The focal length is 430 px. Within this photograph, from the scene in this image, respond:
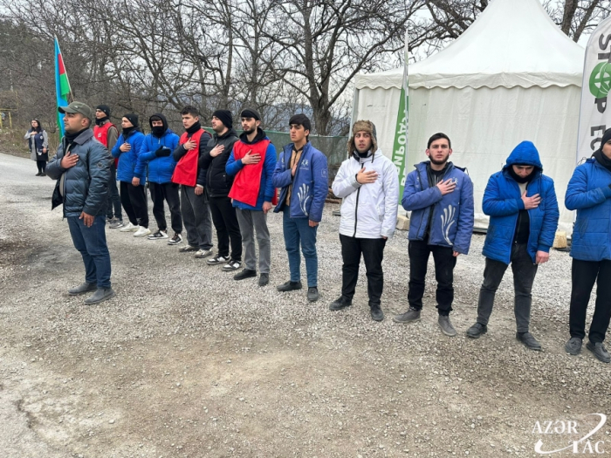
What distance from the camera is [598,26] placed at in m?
6.18

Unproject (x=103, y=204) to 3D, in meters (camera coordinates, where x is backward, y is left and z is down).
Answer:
(-4.09, 1.91, -0.23)

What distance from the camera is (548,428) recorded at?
2598 millimetres

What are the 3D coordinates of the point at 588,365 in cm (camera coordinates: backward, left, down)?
(-332, -217, 104)

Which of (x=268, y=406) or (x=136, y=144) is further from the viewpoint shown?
(x=136, y=144)

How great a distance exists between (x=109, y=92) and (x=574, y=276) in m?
13.0

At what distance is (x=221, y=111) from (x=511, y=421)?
4185 millimetres

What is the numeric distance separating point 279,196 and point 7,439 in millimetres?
2897

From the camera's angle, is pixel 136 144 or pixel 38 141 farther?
pixel 38 141

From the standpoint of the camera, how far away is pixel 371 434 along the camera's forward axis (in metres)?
2.52

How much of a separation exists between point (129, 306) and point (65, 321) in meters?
0.56

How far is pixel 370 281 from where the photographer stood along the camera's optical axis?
4027 millimetres

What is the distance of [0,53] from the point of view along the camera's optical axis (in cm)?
1644

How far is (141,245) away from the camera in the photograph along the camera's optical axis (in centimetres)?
623

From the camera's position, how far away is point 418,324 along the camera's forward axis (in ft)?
12.9

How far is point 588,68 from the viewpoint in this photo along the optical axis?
20.5 ft

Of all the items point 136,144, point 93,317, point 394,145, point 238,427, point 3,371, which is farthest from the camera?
point 394,145

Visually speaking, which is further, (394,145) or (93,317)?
(394,145)

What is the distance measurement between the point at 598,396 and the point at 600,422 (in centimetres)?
33

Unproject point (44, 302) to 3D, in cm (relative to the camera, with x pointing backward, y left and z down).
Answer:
(-424, 256, 72)

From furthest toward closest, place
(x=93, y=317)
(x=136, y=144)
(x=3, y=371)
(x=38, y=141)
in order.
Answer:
1. (x=38, y=141)
2. (x=136, y=144)
3. (x=93, y=317)
4. (x=3, y=371)

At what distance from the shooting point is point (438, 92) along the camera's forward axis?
7.45 m

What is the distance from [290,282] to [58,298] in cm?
233
